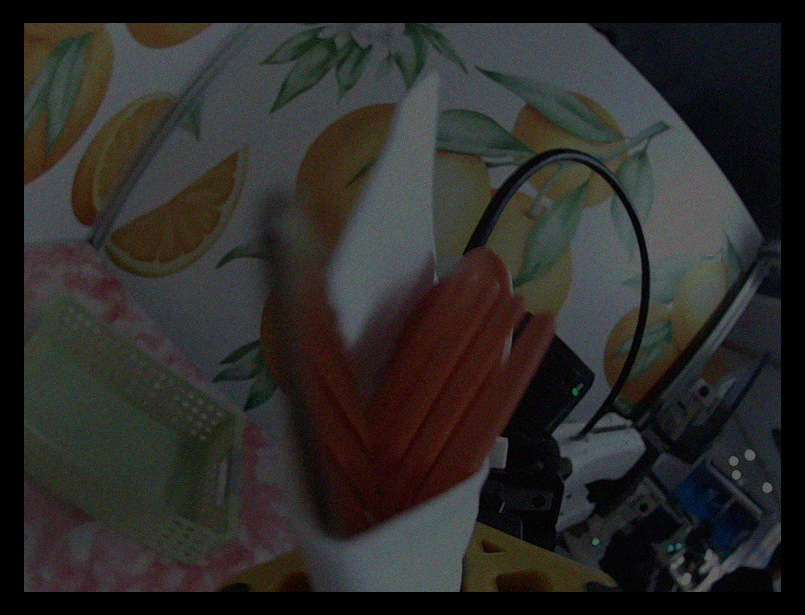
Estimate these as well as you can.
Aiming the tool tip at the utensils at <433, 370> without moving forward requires 0.9 cm right and 4.1 cm up.
